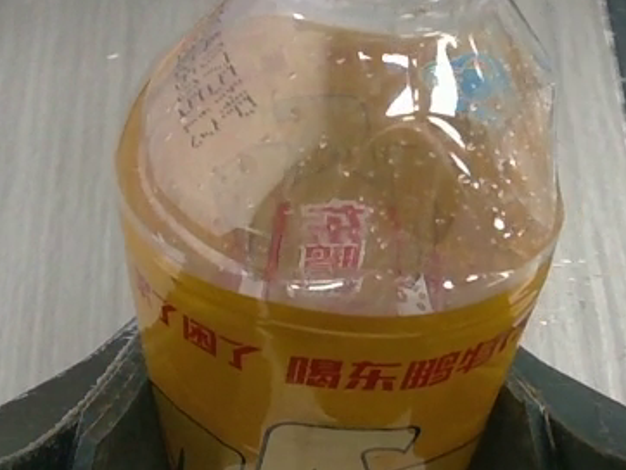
* **deeper object, the spot at pixel 180,438 vs the spot at pixel 184,339:** The spot at pixel 180,438
* **nearest pick (the spot at pixel 459,71, the spot at pixel 581,315):** The spot at pixel 459,71
* **camera-to-spot at pixel 471,225 distance:** 7.8 centimeters
* **estimated depth of the spot at pixel 488,313:** 8.1 centimeters
* **the spot at pixel 452,104 distance from viewpoint:** 7.8 centimeters
